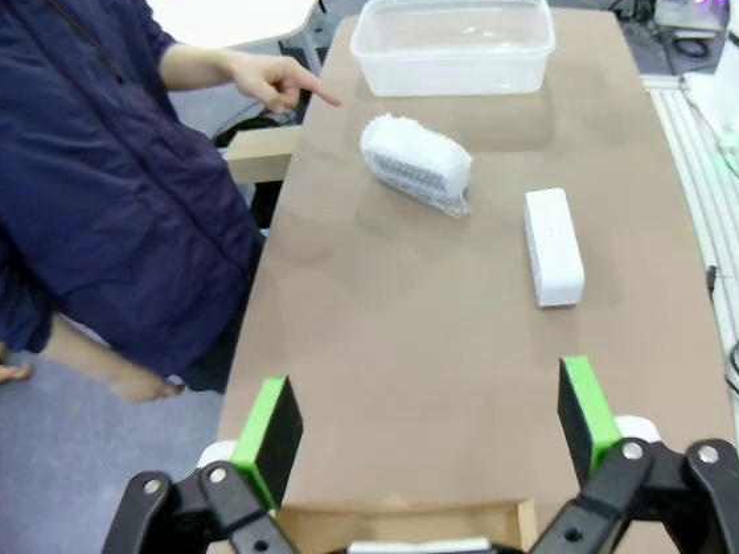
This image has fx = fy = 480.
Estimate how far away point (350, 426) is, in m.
0.501
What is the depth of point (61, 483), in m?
1.290
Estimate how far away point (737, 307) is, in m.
0.653
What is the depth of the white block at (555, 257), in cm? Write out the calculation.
Physical size ~ 13.7 cm
Edges: (544, 191), (563, 304)
Size in pixels = sqrt((563 - 544)**2 + (304 - 191)**2) = 115 px
Distance from the camera = focal length * physical size / size in pixels = 480 * 13.7 / 115 = 57.2 cm
